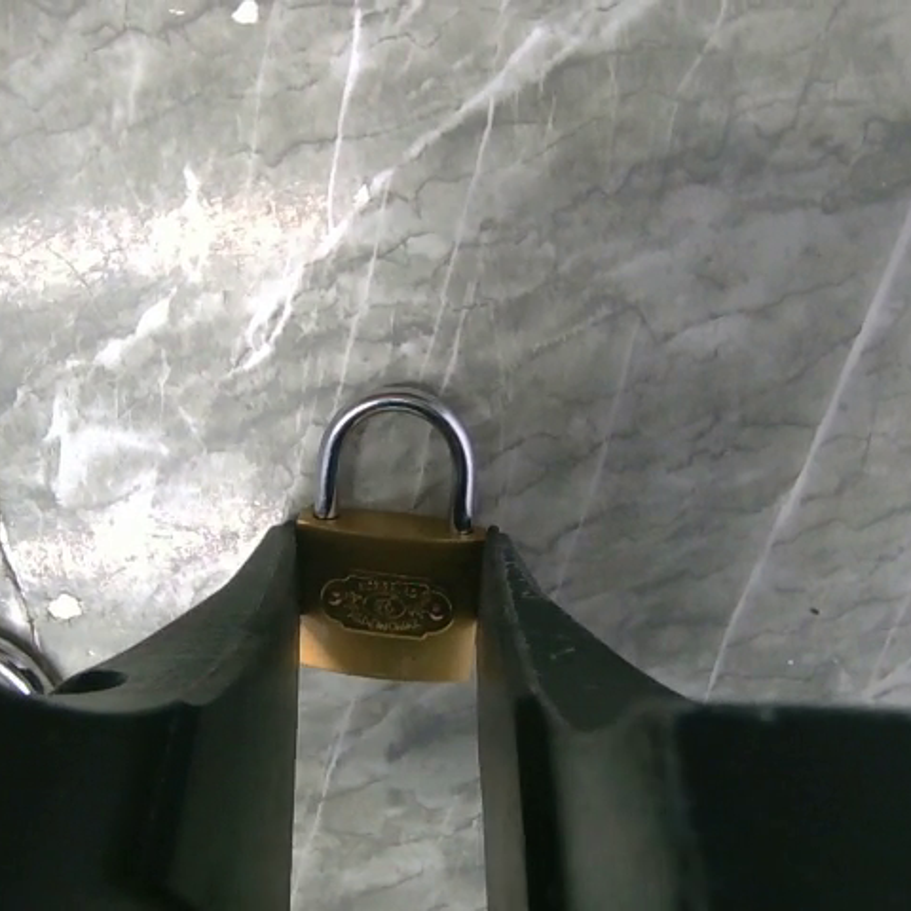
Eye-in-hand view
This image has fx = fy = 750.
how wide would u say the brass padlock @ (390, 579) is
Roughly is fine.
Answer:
0.04 meters
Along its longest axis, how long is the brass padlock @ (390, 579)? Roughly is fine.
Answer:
0.06 meters
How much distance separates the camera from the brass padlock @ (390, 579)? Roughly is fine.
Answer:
0.14 meters
